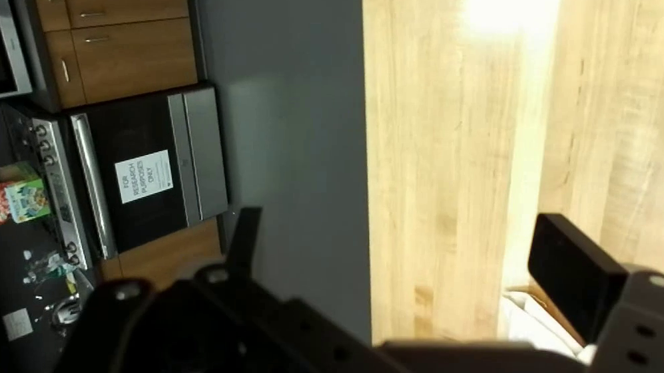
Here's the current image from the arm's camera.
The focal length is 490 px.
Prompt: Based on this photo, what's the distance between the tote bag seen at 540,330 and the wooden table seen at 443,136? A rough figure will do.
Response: Close to 0.2 m.

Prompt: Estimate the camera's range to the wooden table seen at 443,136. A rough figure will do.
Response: Its depth is about 0.5 m.

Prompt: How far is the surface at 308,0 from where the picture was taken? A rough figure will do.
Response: It's 1.9 m away.

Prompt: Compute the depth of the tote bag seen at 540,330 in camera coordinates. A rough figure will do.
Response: Its depth is about 0.4 m.

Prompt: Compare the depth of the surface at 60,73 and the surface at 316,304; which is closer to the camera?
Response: The surface at 60,73 is the nearer one.

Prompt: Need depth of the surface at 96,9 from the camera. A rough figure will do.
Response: Approximately 2.2 m.

